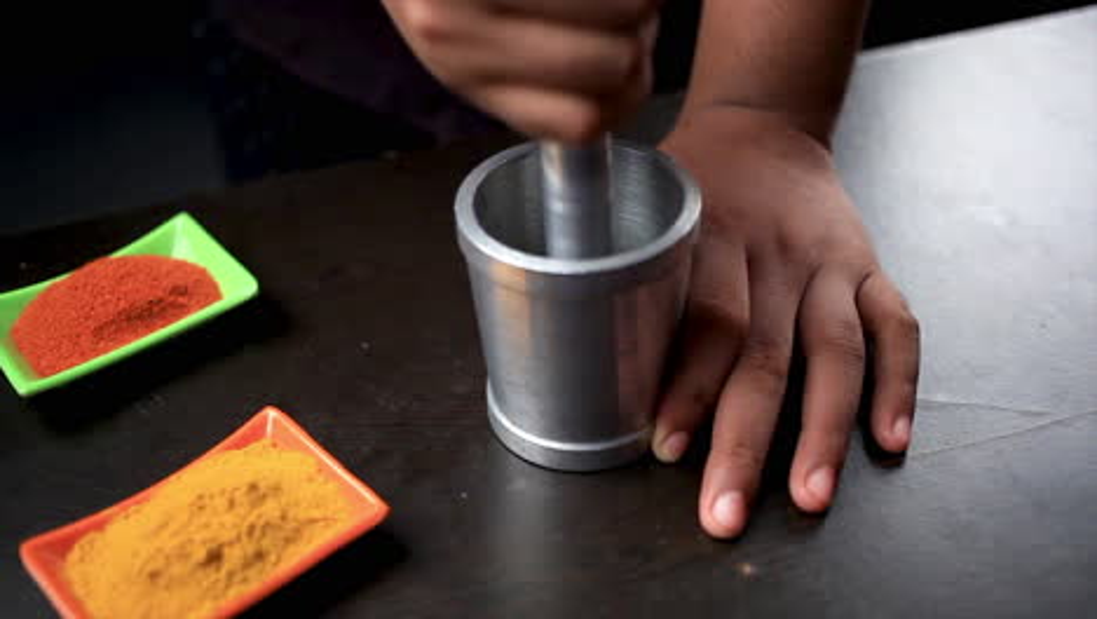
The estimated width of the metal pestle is 22 millimeters.
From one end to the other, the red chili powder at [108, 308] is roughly 79 millimeters.
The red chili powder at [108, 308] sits 620 millimeters from the camera.
